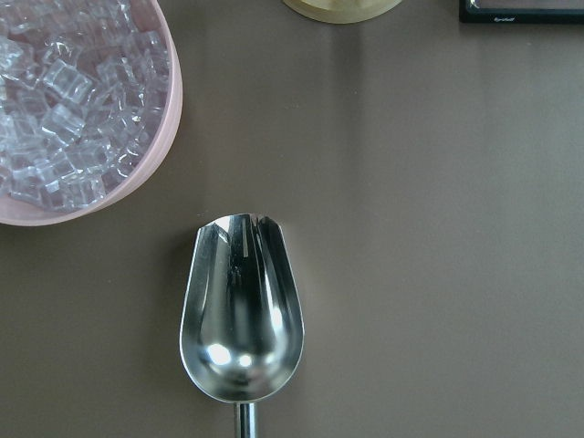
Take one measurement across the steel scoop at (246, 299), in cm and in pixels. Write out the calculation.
True size ≈ 14.7 cm
Opposite edges: (232, 402), (259, 215)
Size in pixels = sqrt((259 - 232)^2 + (402 - 215)^2) = 189 px
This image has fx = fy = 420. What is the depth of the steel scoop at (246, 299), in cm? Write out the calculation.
Distance = focal length * true size / size in pixels = 420 * 14.7 / 189 = 32.7 cm
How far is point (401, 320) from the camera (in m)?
0.350
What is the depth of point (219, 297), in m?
0.339
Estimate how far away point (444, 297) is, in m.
0.348
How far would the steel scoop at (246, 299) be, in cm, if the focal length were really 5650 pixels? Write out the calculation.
Distance = focal length * true size / size in pixels = 5650 * 14.7 / 189 = 439.4 cm
